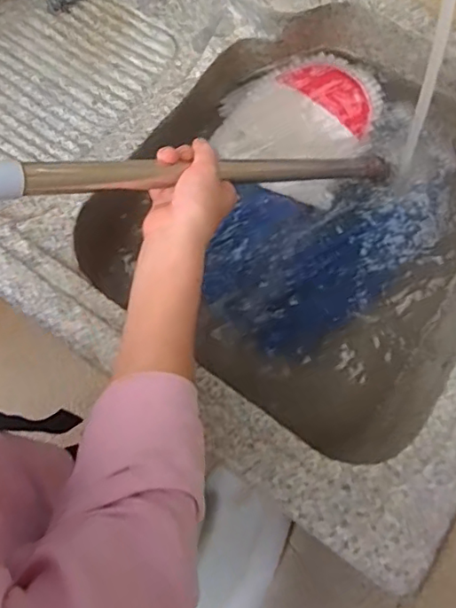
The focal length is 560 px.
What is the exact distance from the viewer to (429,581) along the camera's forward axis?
52.0 centimetres

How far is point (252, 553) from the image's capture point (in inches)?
36.30

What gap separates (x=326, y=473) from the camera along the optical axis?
1.732ft

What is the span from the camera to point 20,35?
647 mm

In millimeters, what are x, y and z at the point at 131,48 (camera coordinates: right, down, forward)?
(-127, -339, 672)

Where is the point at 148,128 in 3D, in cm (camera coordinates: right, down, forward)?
(-9.2, -20.7, 61.1)

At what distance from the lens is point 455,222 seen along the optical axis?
2.196 ft

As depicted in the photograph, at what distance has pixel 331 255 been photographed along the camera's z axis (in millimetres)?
693

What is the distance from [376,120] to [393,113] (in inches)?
0.91

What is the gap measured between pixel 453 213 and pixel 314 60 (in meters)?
0.268

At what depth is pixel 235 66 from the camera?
2.276 ft

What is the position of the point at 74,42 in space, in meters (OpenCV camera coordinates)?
(-0.201, -0.344, 0.661)

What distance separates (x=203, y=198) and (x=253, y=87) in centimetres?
36.6

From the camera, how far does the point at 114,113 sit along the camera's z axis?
0.632 meters

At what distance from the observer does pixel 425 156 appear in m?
0.666

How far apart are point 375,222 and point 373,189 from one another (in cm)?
4.3
